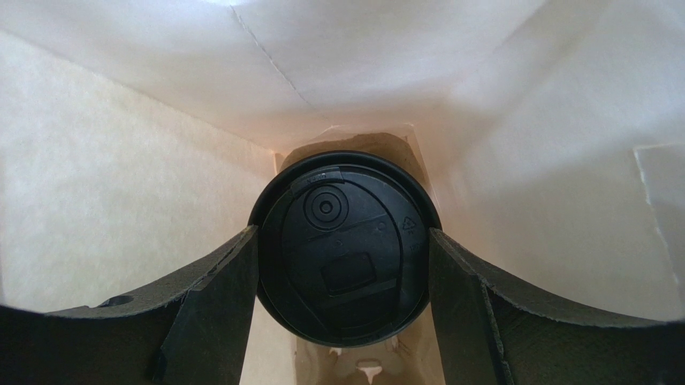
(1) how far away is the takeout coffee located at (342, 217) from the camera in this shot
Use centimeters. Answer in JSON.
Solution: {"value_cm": 13.7}
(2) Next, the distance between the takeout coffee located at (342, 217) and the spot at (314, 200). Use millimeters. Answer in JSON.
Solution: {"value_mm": 13}
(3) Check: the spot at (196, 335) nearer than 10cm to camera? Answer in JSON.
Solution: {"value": true}
